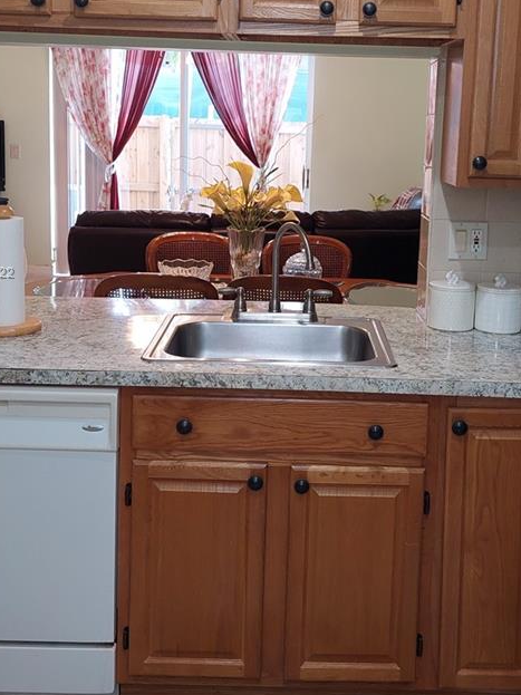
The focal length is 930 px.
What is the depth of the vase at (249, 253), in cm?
396.6
